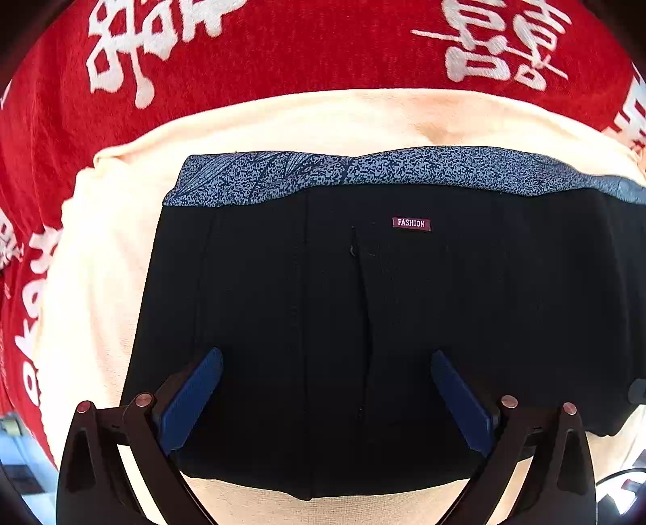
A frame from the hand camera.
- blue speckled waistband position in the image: [404, 168]
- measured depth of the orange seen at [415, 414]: not in view
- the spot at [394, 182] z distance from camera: 14 cm
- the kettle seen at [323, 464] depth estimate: no kettle in this image
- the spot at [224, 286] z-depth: 13 cm
